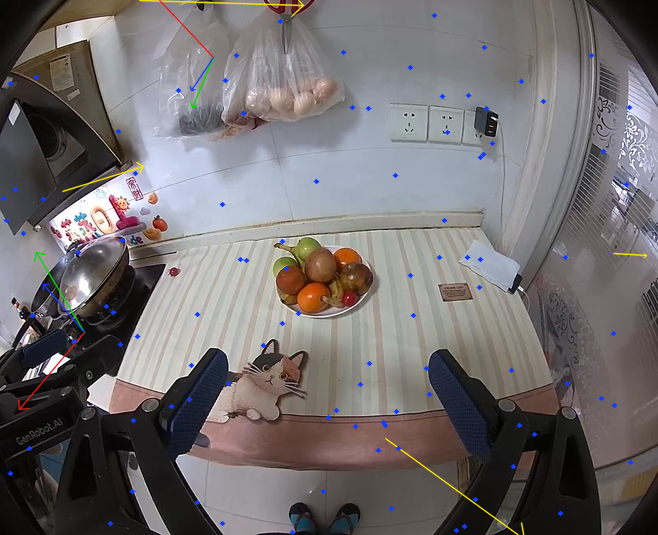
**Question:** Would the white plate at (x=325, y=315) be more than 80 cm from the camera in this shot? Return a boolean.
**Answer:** False

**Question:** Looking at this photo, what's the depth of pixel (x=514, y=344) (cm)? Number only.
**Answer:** 39.8

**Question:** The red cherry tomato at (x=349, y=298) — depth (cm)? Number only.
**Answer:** 47.6

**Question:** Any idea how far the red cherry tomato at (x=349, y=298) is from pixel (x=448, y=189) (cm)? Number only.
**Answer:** 40.4

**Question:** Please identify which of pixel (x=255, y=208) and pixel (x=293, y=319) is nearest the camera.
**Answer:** pixel (x=293, y=319)

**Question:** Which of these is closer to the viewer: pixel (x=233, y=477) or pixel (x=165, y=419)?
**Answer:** pixel (x=165, y=419)

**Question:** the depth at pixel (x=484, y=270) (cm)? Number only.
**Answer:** 51.8

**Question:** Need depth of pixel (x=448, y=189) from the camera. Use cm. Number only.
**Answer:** 58.5

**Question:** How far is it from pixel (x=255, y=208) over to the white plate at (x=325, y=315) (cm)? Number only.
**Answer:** 37.0

